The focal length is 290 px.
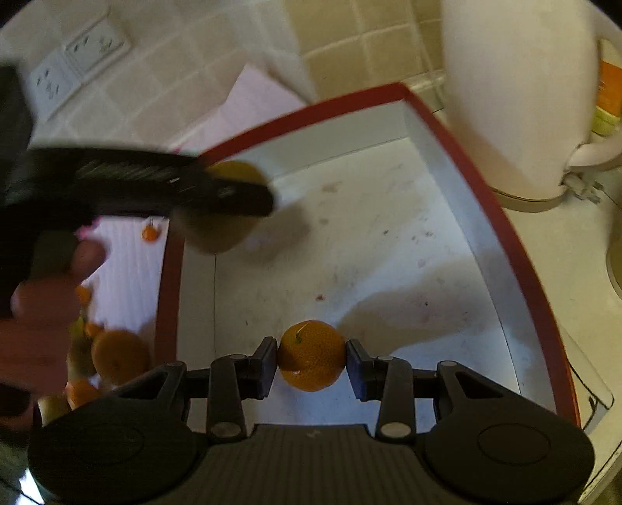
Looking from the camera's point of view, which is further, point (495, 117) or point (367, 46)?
point (367, 46)

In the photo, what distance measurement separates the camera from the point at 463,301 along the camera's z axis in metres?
0.188

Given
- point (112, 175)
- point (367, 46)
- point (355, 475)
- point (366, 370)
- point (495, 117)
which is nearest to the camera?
point (355, 475)

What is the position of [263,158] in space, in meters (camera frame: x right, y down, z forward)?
(-0.051, -0.115, 0.268)

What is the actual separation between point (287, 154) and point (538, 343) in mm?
261

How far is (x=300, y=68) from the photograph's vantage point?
0.823ft

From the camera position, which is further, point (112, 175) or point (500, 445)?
point (112, 175)

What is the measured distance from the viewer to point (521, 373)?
0.468ft

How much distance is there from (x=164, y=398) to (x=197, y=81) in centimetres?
45.5

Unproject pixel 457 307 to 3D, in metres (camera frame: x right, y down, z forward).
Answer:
(0.101, 0.023, 0.187)

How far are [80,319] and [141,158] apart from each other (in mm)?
340

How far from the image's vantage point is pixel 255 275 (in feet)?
0.816

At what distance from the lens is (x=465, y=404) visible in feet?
0.207

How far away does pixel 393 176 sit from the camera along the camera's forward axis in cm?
25.1

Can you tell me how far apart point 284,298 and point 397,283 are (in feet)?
0.290

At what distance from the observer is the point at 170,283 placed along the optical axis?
19.4 cm

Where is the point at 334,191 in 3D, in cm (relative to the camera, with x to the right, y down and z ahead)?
(1.8, -7.8, 26.3)

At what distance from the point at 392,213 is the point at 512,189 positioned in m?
0.125

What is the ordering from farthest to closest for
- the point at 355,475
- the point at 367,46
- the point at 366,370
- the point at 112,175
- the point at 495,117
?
1. the point at 367,46
2. the point at 495,117
3. the point at 366,370
4. the point at 112,175
5. the point at 355,475

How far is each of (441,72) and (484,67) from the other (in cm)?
18.4

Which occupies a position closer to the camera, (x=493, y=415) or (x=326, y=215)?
(x=493, y=415)

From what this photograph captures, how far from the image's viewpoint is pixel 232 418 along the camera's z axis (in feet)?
0.199

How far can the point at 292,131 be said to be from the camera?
248 millimetres
